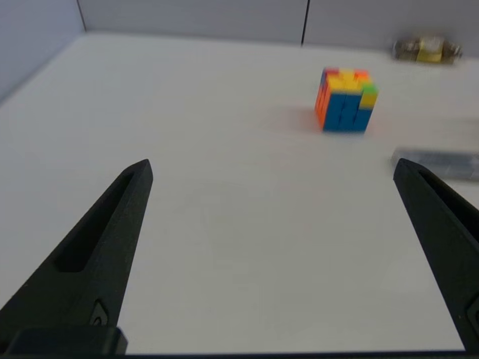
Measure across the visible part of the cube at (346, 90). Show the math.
True size ~ 7.6 cm
Endpoints: (344, 131), (348, 69)
Size in the image = sqrt((348 - 344)**2 + (131 - 69)**2) = 62 px
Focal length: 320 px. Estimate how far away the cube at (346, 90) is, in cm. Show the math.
Depth = focal length * true size / size in the image = 320 * 7.6 / 62 = 39.2 cm
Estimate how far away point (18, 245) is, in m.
0.257
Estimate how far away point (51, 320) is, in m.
0.062
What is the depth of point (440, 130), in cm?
41.7
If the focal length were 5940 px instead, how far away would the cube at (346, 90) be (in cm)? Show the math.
Depth = focal length * true size / size in the image = 5940 * 7.6 / 62 = 728.1 cm
